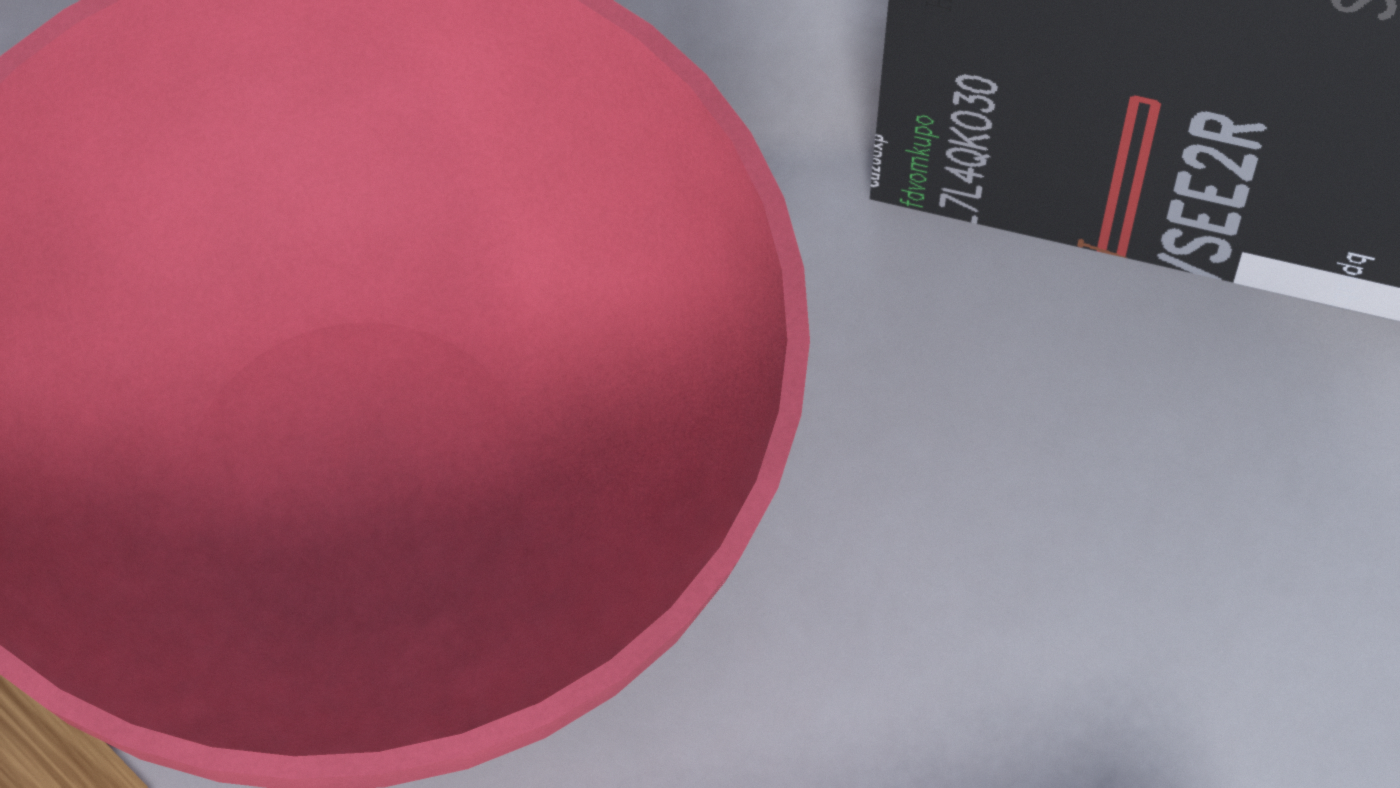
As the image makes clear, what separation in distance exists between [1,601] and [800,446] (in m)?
0.118

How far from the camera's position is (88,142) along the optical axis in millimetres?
500

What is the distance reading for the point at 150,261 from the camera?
51.2 cm

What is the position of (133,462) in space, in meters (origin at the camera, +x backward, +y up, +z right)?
(-0.506, -0.010, -0.081)

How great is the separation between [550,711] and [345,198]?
0.108 meters

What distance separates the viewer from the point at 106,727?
44.0cm

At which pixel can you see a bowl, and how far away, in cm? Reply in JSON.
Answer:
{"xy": [374, 374], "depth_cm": 51.4}

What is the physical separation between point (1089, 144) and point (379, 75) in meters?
0.103

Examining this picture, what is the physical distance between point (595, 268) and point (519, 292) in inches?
0.53

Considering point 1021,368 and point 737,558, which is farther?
point 1021,368

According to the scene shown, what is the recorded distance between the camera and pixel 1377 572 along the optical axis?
0.505 meters

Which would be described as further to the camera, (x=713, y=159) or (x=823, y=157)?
(x=823, y=157)

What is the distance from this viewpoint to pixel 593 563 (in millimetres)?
496

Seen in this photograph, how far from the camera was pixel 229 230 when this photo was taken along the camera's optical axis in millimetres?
516

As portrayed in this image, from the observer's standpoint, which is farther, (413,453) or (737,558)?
(413,453)

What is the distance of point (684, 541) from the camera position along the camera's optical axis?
48.1 centimetres

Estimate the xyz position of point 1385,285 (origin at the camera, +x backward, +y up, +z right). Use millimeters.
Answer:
(-514, 16, 100)

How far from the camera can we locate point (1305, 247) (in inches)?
20.11
